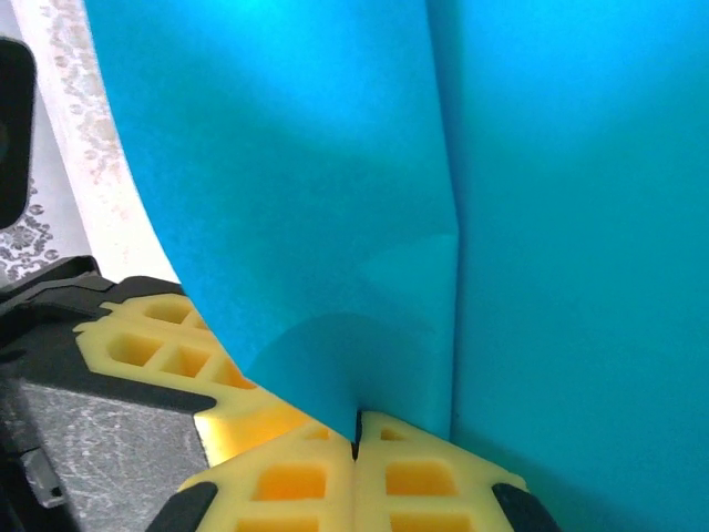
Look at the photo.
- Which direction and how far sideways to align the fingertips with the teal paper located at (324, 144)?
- My estimate is 0.005 m left.
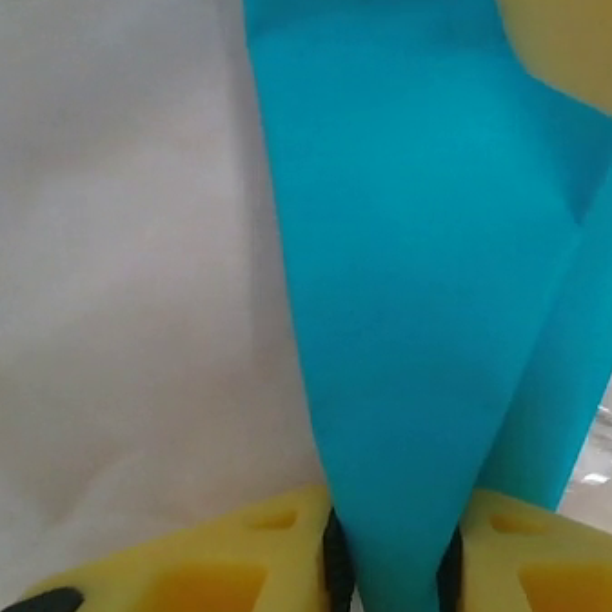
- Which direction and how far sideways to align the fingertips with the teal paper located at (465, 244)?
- My estimate is 0.008 m right.
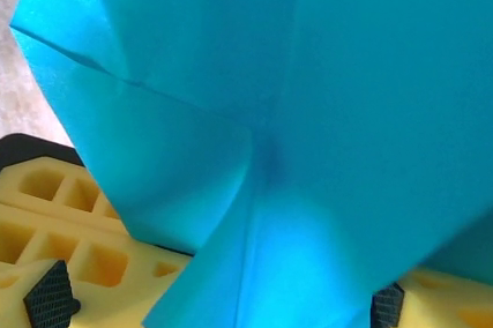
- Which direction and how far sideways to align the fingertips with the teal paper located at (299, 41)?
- My estimate is 0.013 m right.
